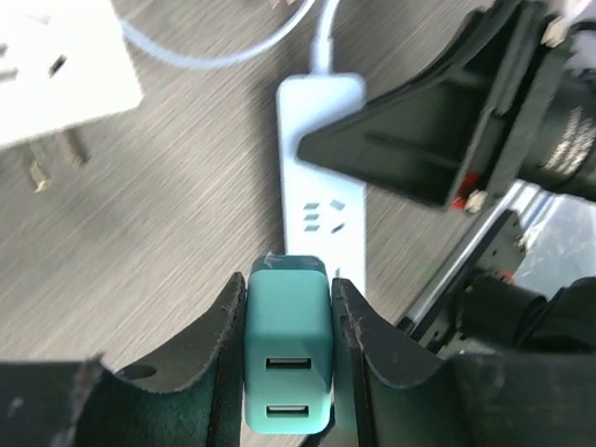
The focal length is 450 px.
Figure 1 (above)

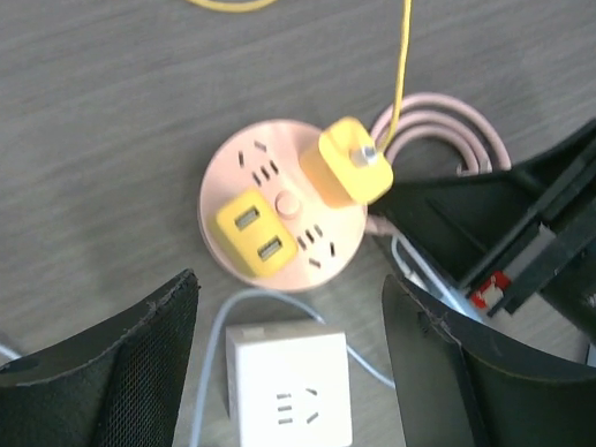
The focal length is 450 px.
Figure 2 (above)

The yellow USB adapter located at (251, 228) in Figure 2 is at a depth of 22 cm.
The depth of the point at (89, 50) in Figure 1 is 14 cm.
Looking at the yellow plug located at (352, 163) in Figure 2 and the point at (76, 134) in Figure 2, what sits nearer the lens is the yellow plug located at (352, 163) in Figure 2.
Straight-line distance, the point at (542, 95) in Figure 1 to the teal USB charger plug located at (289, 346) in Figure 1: 16 cm.
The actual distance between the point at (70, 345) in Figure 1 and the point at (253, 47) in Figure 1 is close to 17 cm.
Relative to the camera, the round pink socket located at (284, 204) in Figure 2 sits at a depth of 25 cm.
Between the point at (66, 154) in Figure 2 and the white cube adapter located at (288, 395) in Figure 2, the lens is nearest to the white cube adapter located at (288, 395) in Figure 2.
